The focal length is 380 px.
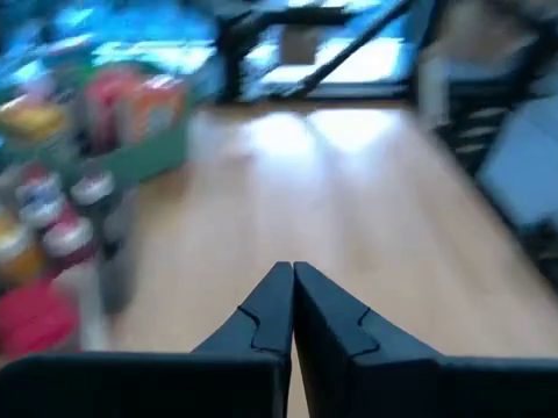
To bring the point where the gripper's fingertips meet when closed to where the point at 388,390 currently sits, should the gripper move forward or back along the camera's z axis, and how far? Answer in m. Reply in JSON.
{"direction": "back", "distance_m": 0.064}

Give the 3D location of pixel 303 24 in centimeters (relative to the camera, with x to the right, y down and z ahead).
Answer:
(4.7, -35.3, 72.6)

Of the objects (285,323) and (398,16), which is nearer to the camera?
(285,323)

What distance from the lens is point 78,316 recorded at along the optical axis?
0.949ft

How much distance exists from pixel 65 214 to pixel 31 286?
92 mm

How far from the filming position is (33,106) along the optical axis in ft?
1.470

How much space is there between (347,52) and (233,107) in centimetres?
25.3

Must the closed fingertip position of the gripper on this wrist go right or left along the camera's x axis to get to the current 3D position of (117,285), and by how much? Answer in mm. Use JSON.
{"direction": "left", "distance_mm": 159}

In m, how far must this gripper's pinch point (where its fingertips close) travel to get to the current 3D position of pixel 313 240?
0.375

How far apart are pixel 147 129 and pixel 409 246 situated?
378 millimetres

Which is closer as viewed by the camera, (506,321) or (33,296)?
(33,296)

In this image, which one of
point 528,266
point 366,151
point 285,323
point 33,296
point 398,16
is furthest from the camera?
point 398,16

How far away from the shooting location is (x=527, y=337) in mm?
399

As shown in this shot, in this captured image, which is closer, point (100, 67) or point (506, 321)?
point (506, 321)

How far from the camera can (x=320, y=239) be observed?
484mm

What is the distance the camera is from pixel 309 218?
51.2cm

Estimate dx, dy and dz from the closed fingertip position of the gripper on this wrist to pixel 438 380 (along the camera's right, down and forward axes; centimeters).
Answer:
(1.2, -0.4, -7.4)

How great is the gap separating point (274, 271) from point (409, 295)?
1.212ft

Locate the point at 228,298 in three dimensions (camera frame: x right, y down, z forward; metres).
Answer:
(-0.056, 0.098, 0.407)

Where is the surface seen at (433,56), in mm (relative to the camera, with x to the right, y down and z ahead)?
(289, -289, 729)

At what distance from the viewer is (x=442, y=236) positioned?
19.84 inches

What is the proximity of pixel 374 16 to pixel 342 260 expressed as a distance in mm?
524

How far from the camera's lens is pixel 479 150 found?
2.705 feet

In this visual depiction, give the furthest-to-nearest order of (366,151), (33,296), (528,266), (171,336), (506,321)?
(366,151)
(528,266)
(506,321)
(171,336)
(33,296)

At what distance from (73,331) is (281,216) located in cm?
29.6

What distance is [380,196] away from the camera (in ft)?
1.827

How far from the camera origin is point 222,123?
694 millimetres
